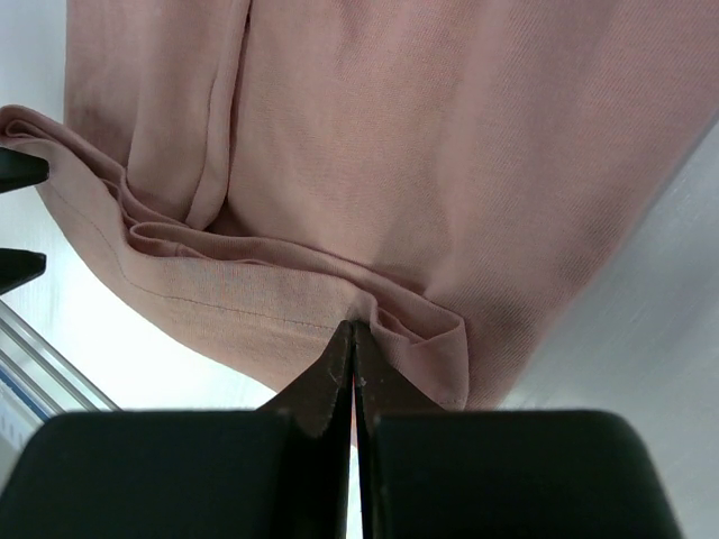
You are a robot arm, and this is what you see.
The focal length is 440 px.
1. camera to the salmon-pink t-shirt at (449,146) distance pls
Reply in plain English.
Depth: 4.9 inches.
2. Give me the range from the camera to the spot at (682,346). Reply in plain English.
It's about 4.4 inches away.
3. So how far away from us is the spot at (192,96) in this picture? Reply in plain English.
Estimated at 6.3 inches.
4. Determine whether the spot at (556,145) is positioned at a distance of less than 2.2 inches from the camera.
no
